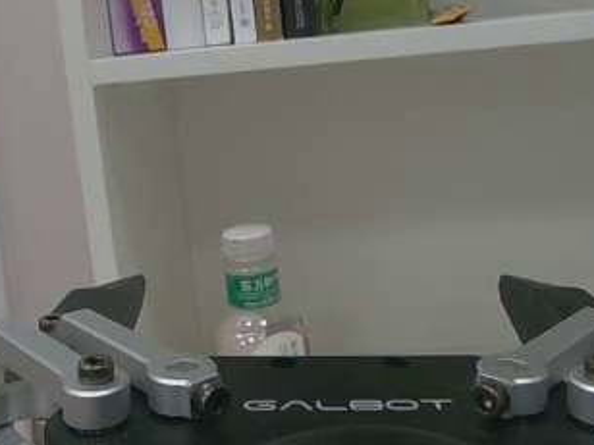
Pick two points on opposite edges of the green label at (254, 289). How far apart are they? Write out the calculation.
Physical span ≈ 4.0 cm
Opposite edges: (226, 293), (278, 287)
Span in the image = √((278 - 226)² + (293 - 287)²) = 52 px
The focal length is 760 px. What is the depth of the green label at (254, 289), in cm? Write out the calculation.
Depth = focal length × physical span / span in the image = 760 × 4.0 / 52 = 58.5 cm
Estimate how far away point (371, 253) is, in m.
0.791
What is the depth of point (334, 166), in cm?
78.2
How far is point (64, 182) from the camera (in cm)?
81.4
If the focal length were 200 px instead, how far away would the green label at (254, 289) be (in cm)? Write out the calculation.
Depth = focal length × physical span / span in the image = 200 × 4.0 / 52 = 15.4 cm
